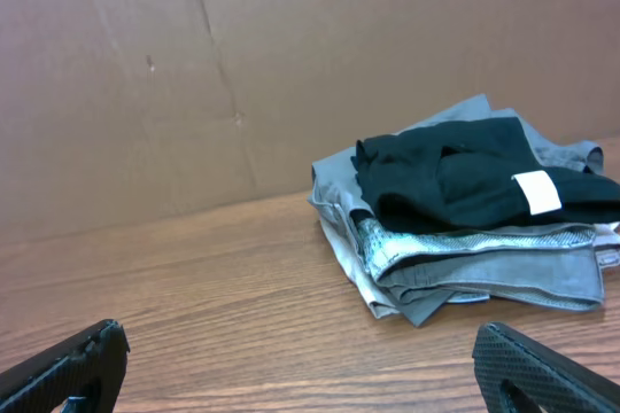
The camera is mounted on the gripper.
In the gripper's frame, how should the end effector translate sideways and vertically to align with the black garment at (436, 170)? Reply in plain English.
Move the gripper 4.9 inches right and 1.7 inches down.
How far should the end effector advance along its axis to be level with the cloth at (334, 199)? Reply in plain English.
I'd say 10.9 inches.
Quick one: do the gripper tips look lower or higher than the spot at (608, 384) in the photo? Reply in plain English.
In the photo, the gripper tips appear higher than the spot at (608, 384).
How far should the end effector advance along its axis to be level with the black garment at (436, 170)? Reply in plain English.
I'd say 10.0 inches.
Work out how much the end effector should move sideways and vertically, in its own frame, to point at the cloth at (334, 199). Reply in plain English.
In the gripper's frame, pointing the fingers straight at the cloth at (334, 199) calls for a shift of 1.3 inches right and 3.2 inches down.
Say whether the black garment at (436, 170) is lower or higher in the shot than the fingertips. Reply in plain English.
The black garment at (436, 170) is higher in the shot.
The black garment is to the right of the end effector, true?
Yes.
